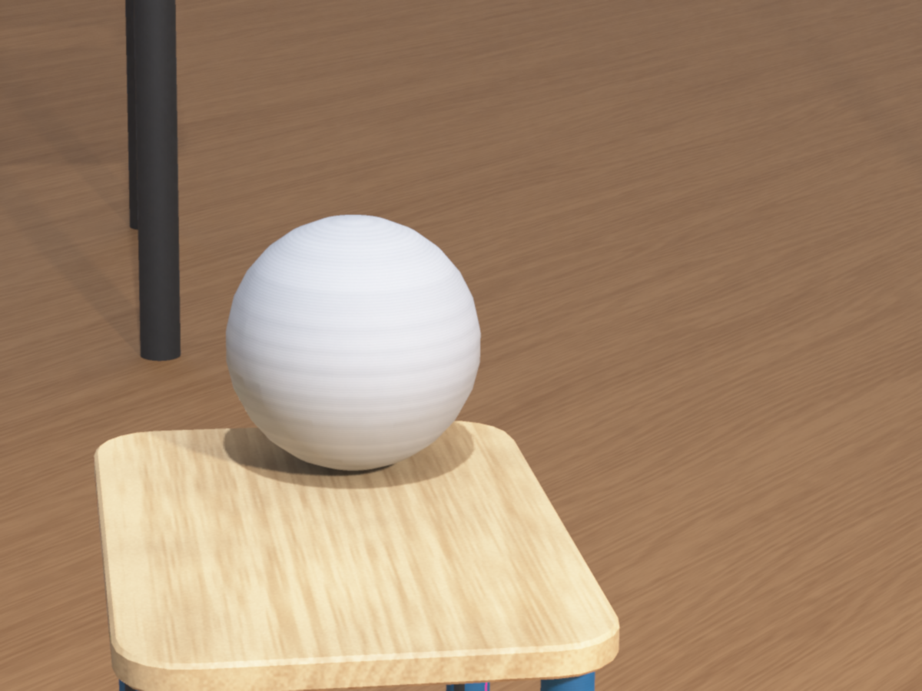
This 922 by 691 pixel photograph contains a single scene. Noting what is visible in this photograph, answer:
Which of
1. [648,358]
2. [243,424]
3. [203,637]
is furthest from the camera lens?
[648,358]

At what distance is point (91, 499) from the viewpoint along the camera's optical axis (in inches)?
59.41

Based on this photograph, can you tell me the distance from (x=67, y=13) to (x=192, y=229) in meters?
1.153

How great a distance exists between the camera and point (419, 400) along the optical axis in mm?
651

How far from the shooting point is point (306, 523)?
0.641m

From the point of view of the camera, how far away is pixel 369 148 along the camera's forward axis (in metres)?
2.471

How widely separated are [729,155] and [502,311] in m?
0.614

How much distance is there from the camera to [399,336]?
2.115 feet

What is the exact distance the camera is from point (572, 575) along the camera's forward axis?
610mm

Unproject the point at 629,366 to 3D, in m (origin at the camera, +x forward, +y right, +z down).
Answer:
(1.787, 0.117, 0.015)

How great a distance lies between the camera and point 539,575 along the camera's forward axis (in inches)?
23.99

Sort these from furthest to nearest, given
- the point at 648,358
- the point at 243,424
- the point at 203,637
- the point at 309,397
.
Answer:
the point at 648,358
the point at 243,424
the point at 309,397
the point at 203,637

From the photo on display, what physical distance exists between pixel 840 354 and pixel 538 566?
4.055 feet

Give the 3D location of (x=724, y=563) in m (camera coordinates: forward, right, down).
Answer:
(1.426, 0.145, 0.120)

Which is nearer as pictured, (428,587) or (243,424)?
(428,587)

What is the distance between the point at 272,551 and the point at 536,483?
0.275 ft

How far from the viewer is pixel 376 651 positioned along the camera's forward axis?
564mm

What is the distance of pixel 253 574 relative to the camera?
0.607 meters

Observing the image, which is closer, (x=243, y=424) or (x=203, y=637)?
(x=203, y=637)

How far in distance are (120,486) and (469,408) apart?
1028 millimetres

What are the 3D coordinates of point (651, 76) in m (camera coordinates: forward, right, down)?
(2.867, 0.212, -0.299)

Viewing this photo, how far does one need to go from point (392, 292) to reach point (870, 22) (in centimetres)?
269.3
